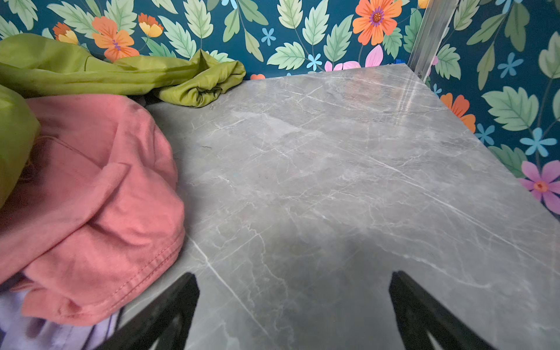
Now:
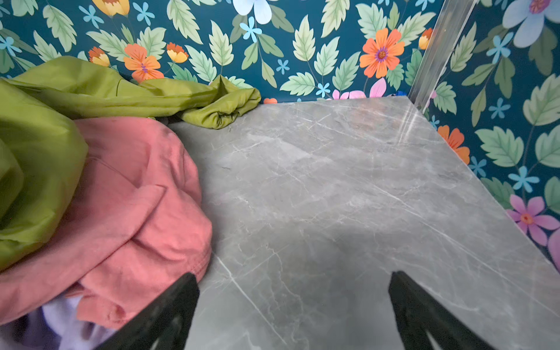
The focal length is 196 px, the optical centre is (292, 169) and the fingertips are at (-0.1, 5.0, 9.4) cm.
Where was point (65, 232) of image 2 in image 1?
[15, 219]
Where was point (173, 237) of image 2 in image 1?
[137, 220]
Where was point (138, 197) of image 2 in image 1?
[100, 177]
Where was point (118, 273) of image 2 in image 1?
[70, 261]
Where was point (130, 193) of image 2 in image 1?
[94, 175]
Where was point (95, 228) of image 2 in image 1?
[49, 213]
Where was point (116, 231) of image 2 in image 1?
[70, 215]
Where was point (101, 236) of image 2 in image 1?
[52, 222]
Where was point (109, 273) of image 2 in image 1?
[58, 262]
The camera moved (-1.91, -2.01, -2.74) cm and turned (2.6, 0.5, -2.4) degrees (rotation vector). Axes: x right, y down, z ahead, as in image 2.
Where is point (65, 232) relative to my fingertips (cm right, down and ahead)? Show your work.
In image 1: (15, 219)
Lens distortion: small
Without the rotation = (15, 219) rotated by (-2.6, -0.5, 2.4) degrees = (4, 217)
Shift in x = 4 - 65 = -61 px
Pixels from centre = 4 - 292 = -288 px
Depth = (focal length * move right - pixels from centre * move ahead) / shift = (196 * (-1.91) - (-288) * (-2.74)) / (-61) = (-374.36 - 789.12) / (-61) = -1163.48 / (-61) = 19.1 cm
Right of the camera ≈ -22.2 cm
Down from the camera ≈ 5.8 cm
From the fingertips = (right, down, depth) - fingertips = (-22.2, 5.8, 19.1) - (-0.1, 5.0, 9.4) = (-22.1, 0.8, 9.7) cm
Between the fingers? no
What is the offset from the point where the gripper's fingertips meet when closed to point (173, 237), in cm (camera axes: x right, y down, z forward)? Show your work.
In image 1: (137, 220)
Lens distortion: small
Without the rotation = (137, 220) rotated by (-2.6, -0.5, 2.4) degrees = (130, 223)
Shift in x = 130 - 173 = -43 px
Pixels from centre = 130 - 292 = -162 px
Depth = (focal length * move right - pixels from centre * move ahead) / shift = (196 * (-1.91) - (-162) * (-2.74)) / (-43) = (-374.36 - 443.88) / (-43) = -818.24 / (-43) = 19.0 cm
Right of the camera ≈ -11.6 cm
Down from the camera ≈ 6.3 cm
From the fingertips = (right, down, depth) - fingertips = (-11.6, 6.3, 19.0) - (-0.1, 5.0, 9.4) = (-11.5, 1.3, 9.6) cm
Between the fingers? no
